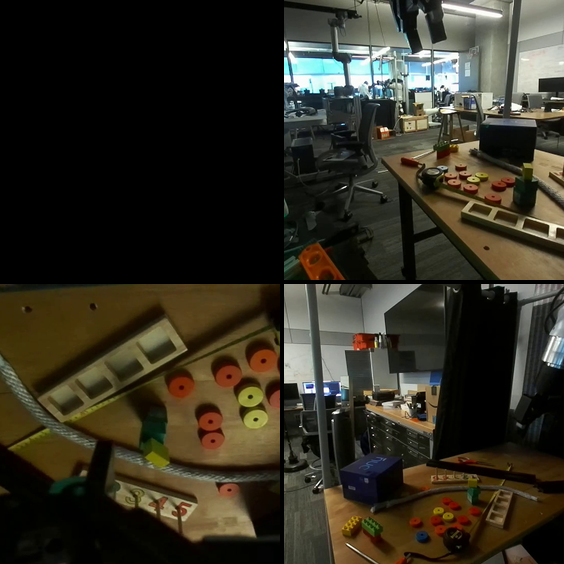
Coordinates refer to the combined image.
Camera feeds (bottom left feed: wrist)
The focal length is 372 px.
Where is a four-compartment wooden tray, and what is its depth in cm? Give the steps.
Pixel: (109, 373)
Edge pixels: (102, 355), (122, 389)
Apparent span = sqrt((122 - 102)^2 + (389 - 355)^2) = 39 px
Actual span ≈ 5.6 cm
Depth = focal length * actual span / apparent span = 372 * 5.6 / 39 = 53.4 cm
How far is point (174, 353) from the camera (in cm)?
47.9
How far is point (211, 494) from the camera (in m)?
0.669
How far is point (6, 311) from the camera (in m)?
0.459
